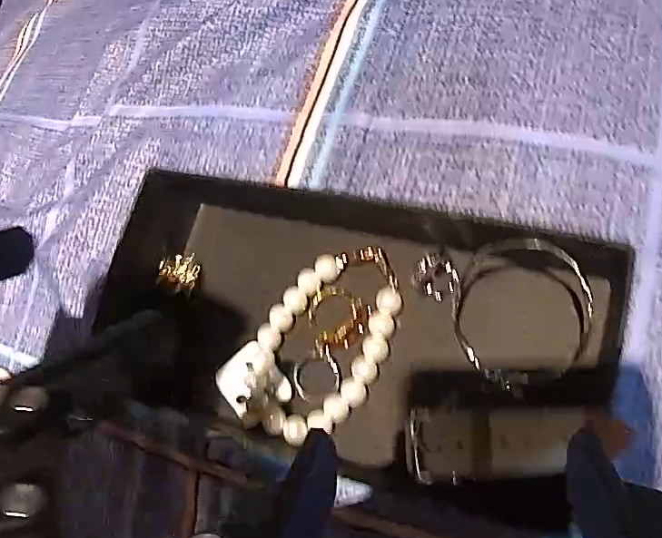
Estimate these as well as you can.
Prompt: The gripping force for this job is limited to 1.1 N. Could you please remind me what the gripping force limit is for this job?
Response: The gripping force limit is 1.1 N.

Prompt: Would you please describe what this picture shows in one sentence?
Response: A dark tray holding several pieces of jewellery, including a white beaded bracelet, a silver-coloured bangle and some rings, sits on a checked cloth with parts of a gripper in the foreground.

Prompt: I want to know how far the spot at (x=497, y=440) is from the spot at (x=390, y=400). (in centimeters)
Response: A string stretched from the spot at (x=497, y=440) to the spot at (x=390, y=400) would measure 7.4 centimeters.

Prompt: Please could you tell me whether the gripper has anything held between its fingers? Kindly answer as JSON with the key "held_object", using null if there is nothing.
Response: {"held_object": null}

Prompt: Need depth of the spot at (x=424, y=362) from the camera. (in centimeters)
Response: The spot at (x=424, y=362) lies at roughly 20.4 centimeters from the camera.

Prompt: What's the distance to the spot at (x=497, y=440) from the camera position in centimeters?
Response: The spot at (x=497, y=440) has a depth from the camera of 13.4 centimeters.

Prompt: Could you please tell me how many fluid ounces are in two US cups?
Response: 16 US fluid ounces

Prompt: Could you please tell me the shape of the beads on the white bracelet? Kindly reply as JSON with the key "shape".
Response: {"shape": "round"}

